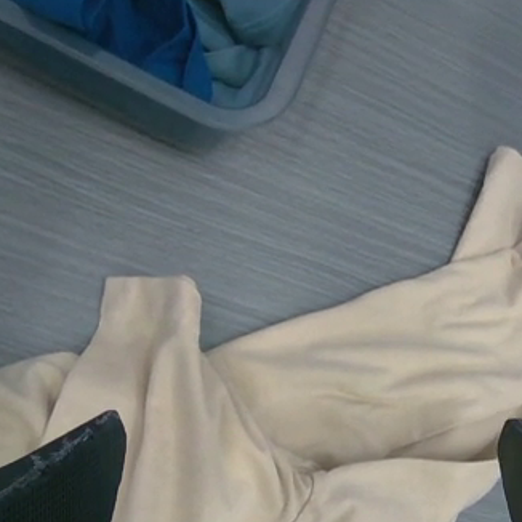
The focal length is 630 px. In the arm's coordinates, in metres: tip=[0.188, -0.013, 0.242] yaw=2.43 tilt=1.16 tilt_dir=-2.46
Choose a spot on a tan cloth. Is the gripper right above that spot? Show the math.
Tan cloth: pixel (306, 458)
Where the gripper would land: (183, 471)
Gap right in the image: about 0.083 m
Gap up in the image: about 0.012 m
Image right, in the arm's axes = (cos(yaw), sin(yaw)) = (cos(2.43), sin(2.43)) = (-0.757, 0.653)
Image up, in the arm's axes = (-sin(yaw), cos(yaw)) = (-0.653, -0.757)
Move = gap right * image right + gap up * image up = 0.083 * (-0.757, 0.653) + 0.012 * (-0.653, -0.757) = (-0.071, 0.045) m
Target = tip + move = (0.188, -0.013) + (-0.071, 0.045) = (0.117, 0.032) m
Length of the move = sqrt((-0.071)^2 + 0.045^2) = 0.084 m
Lined up (within 0.02 m)? 0.084 >= 0.02, so no
